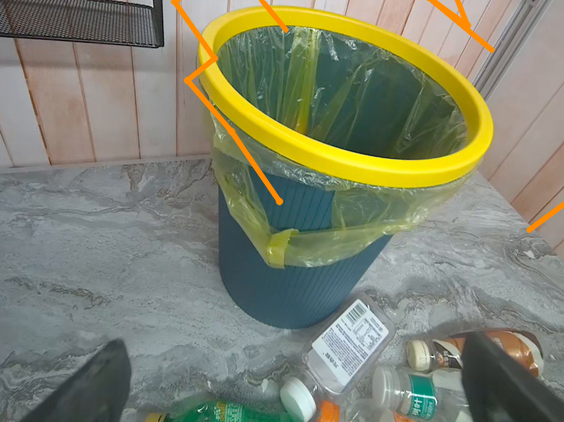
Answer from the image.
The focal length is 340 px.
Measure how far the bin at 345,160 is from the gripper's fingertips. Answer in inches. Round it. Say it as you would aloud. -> Five inches
